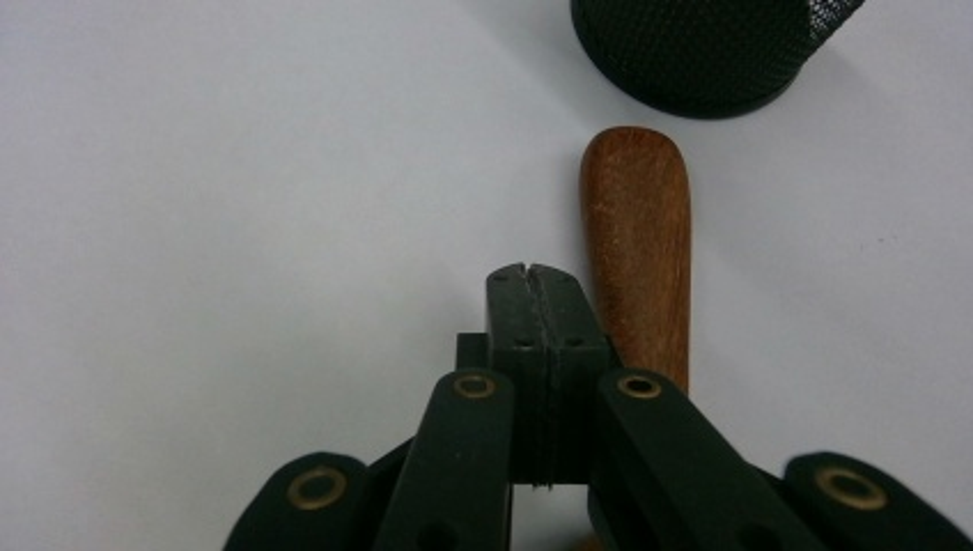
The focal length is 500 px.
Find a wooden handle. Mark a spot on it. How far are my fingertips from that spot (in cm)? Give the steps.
Where the fingertips would meet: pixel (524, 313), depth ≈ 11.2 cm
Wooden handle: pixel (634, 168), depth ≈ 13.6 cm
Ahead = object depth - fingertip depth = 13.6 - 11.2 = 2.4 cm
Right of the fingertips ≈ 3.2 cm
Down from the fingertips ≈ -3.8 cm
Distance = sqrt(ahead^2 + right^2 + down^2) = sqrt(2.4^2 + 3.2^2 + (-3.8)^2) = 5.5 cm
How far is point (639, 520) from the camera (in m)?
0.06
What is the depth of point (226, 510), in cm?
11.8
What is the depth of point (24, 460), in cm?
11.7
